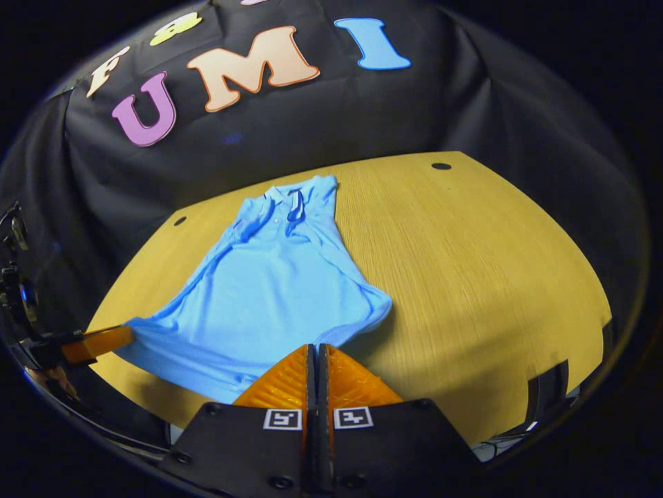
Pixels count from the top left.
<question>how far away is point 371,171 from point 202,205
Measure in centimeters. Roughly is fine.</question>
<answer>59 centimeters</answer>
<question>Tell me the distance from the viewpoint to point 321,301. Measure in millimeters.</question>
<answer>278 millimeters</answer>
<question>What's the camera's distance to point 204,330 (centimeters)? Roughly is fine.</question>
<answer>26 centimeters</answer>
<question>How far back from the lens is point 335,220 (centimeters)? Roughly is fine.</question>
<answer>42 centimeters</answer>
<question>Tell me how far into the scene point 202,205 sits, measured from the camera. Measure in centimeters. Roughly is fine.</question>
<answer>68 centimeters</answer>
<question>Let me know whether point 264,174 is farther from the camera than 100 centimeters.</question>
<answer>no</answer>
